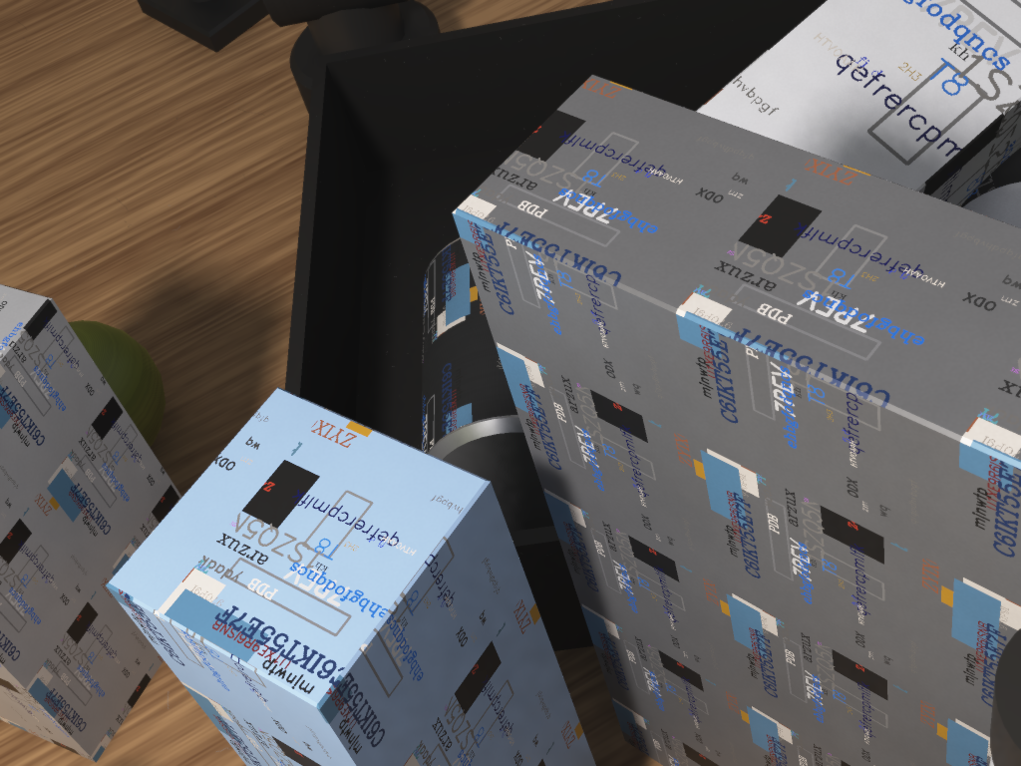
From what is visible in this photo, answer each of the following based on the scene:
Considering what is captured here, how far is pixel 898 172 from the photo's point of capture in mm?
522

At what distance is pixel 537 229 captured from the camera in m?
0.327

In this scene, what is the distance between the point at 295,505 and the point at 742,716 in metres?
0.160

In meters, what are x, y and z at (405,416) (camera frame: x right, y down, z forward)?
(-0.047, 0.015, 0.660)

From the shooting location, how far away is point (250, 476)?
14.97 inches

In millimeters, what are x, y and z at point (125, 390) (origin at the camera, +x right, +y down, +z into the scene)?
(-166, 3, 639)

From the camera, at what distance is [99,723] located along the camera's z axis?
579mm

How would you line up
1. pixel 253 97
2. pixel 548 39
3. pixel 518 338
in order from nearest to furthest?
1. pixel 518 338
2. pixel 548 39
3. pixel 253 97

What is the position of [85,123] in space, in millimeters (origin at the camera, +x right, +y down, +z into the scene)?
(-245, -150, 854)

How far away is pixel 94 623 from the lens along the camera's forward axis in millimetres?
562

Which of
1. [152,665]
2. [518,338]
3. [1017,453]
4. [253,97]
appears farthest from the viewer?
[253,97]

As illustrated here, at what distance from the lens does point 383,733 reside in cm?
36.2

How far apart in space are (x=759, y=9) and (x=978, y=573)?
0.456m

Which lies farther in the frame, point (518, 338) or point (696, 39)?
point (696, 39)

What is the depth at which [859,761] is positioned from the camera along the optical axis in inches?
16.14

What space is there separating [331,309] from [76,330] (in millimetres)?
112

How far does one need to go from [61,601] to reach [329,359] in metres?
0.157

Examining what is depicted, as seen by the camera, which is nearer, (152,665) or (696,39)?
(152,665)

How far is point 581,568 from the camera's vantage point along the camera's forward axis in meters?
0.445

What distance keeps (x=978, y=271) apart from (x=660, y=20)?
0.437 m

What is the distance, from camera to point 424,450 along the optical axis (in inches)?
22.60

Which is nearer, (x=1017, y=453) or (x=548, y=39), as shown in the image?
(x=1017, y=453)

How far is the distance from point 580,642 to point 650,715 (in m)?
0.071
